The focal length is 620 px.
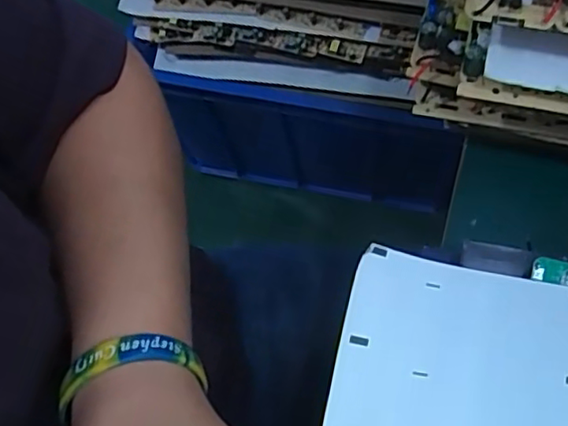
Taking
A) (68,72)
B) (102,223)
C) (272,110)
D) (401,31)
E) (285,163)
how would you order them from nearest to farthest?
(102,223), (68,72), (401,31), (272,110), (285,163)

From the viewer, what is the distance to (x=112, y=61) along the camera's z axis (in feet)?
1.130

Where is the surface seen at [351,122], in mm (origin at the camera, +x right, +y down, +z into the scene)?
(97, -126, 863)

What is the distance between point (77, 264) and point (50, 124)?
8.3cm

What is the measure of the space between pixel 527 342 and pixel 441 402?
0.043 m

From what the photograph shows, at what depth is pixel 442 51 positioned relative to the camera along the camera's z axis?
29.8cm

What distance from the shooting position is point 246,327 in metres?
0.464

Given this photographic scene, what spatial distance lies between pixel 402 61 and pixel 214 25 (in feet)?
0.810

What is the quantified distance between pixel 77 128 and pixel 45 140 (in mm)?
16

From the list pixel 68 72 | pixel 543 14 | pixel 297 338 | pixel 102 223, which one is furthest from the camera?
pixel 297 338

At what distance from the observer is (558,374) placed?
0.773ft

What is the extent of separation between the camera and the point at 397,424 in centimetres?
23.4

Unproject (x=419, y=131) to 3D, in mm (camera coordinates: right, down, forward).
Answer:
(185, -111, 829)

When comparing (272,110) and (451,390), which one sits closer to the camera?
(451,390)

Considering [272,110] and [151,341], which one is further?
[272,110]

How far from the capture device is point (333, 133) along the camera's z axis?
90.2cm

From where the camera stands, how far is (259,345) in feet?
1.478

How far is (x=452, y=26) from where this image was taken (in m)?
0.293

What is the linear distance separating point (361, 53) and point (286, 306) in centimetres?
42.8

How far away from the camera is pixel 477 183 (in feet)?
1.282

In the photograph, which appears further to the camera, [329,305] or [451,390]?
[329,305]

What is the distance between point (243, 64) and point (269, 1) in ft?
0.373

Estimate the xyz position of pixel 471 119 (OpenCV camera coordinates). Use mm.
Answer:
(97, -48, 312)
